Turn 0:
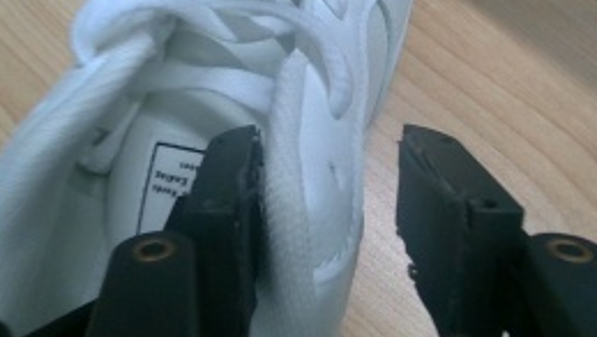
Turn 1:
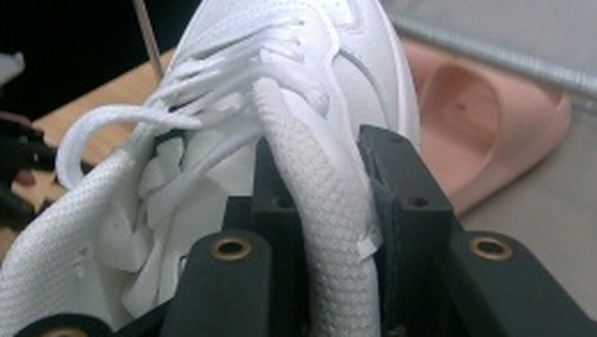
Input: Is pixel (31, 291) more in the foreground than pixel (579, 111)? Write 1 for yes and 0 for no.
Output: 1
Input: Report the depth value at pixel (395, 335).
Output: 81 mm
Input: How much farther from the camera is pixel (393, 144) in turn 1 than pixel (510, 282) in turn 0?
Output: 27 mm
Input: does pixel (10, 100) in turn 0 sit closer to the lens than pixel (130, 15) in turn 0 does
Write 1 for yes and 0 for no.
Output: 0
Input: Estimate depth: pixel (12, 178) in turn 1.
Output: 355 mm
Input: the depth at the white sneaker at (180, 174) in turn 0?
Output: 116 mm
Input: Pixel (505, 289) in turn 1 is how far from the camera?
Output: 64 mm
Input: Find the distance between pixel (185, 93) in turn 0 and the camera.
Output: 120 mm
